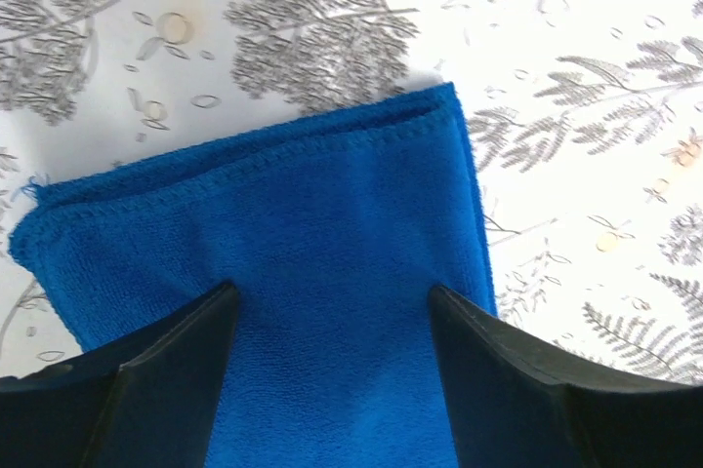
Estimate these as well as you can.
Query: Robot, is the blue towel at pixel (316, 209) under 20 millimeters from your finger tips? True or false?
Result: False
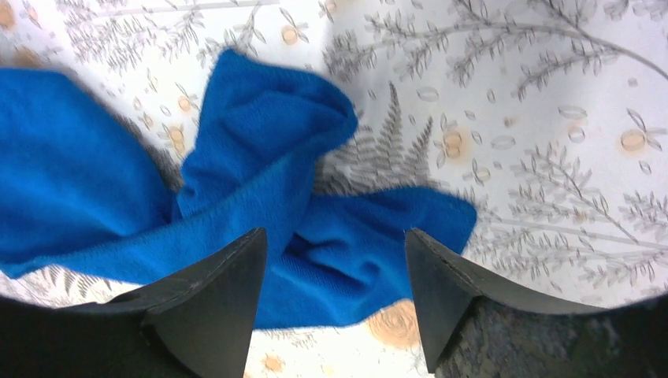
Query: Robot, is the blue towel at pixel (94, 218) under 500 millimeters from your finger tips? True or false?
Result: True
